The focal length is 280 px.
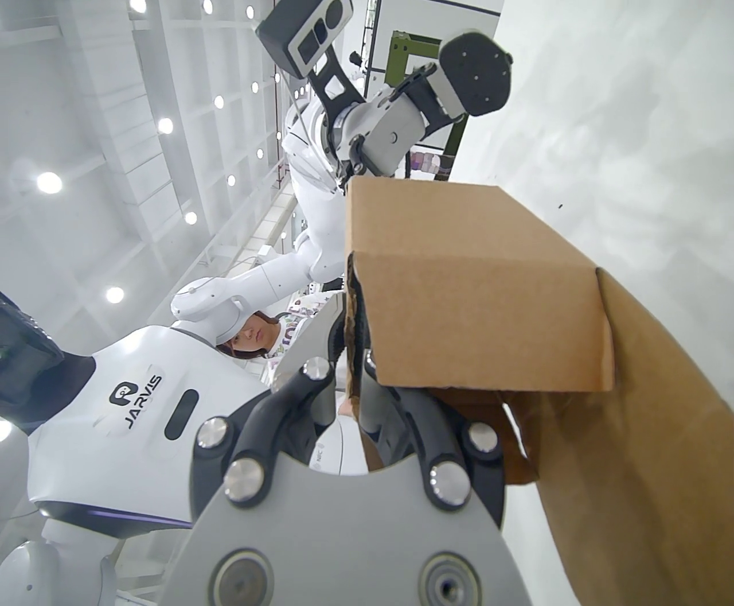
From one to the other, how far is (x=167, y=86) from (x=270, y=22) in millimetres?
5320

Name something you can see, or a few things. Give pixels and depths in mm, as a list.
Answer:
- carton (477,286): 79 mm

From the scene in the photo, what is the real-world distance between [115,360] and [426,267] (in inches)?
19.85

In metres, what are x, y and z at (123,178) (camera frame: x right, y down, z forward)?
(-3.455, -1.489, 3.785)

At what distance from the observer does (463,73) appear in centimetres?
17.9

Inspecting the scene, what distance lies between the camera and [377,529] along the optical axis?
0.050 meters

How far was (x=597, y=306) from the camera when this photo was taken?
0.251ft

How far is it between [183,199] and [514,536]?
19.286ft

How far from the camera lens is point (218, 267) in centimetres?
527.0

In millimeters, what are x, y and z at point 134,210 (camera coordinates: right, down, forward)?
(-3497, -1092, 4066)

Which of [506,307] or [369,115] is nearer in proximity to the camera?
[506,307]

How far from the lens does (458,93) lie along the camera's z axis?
192 millimetres

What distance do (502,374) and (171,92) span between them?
18.208ft

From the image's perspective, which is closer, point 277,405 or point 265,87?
point 277,405

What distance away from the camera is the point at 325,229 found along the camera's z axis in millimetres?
495

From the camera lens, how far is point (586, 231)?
0.707ft

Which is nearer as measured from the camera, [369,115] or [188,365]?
[369,115]

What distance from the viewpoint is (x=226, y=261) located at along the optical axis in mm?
5412
